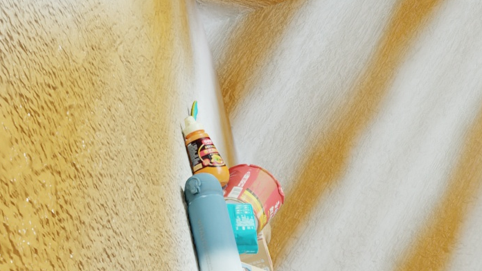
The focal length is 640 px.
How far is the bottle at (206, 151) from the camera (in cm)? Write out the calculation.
Endpoints: (184, 119), (225, 186)
True size: about 14.9 cm
Size in the image = sqrt((225 - 184)^2 + (186 - 119)^2) = 79 px
Depth = focal length * true size / size in the image = 640 * 14.9 / 79 = 120.7 cm
